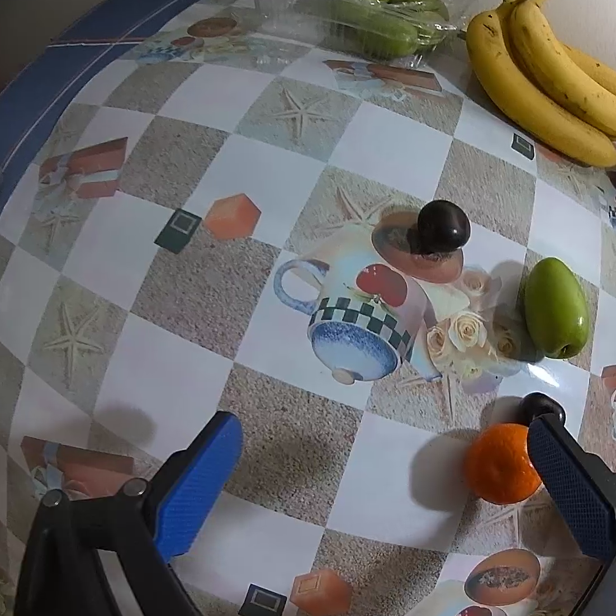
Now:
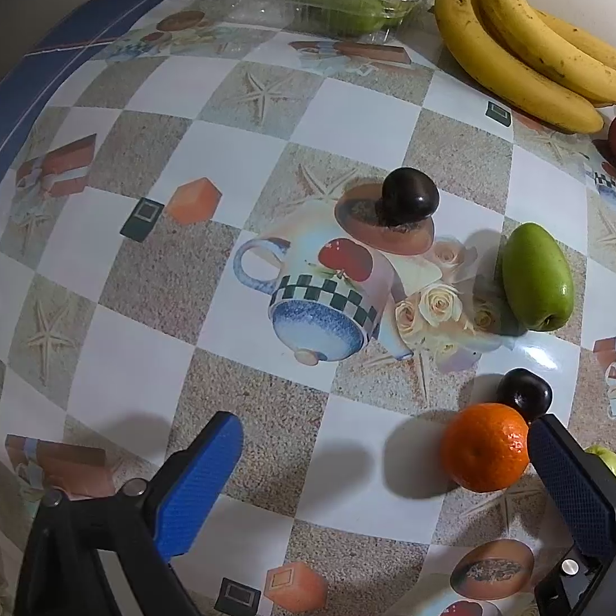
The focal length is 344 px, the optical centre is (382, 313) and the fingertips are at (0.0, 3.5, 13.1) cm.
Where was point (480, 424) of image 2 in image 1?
[504, 443]
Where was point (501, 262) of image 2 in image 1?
[523, 292]
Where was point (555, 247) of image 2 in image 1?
[574, 282]
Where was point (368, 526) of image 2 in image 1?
[394, 535]
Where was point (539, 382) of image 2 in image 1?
[554, 405]
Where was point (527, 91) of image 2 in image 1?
[551, 125]
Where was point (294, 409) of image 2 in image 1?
[330, 425]
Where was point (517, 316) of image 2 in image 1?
[536, 344]
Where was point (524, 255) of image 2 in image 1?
[546, 288]
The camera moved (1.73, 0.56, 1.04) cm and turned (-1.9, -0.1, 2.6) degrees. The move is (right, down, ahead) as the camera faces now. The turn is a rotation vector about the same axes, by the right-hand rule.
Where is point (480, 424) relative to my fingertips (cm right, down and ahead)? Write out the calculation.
In image 1: (504, 443)
Lens distortion: too large to triangulate
Estimated depth ≈ 13.0 cm
Right of the camera ≈ 4.0 cm
Down from the camera ≈ 4.5 cm
From the fingertips = (right, down, depth) - fingertips = (4.0, 4.5, 13.0) - (0.0, 3.5, 13.1) = (4.0, 1.0, -0.1) cm
Would the fingertips close on that exact spot? maybe
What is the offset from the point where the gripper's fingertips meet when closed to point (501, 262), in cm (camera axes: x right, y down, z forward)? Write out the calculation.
In image 1: (523, 292)
Lens distortion: too large to triangulate
Estimated depth ≈ 17.1 cm
Right of the camera ≈ 6.3 cm
Down from the camera ≈ -2.7 cm
From the fingertips = (right, down, depth) - fingertips = (6.3, -2.7, 17.1) - (0.0, 3.5, 13.1) = (6.3, -6.2, 4.0) cm
Would the fingertips close on that exact spot? no
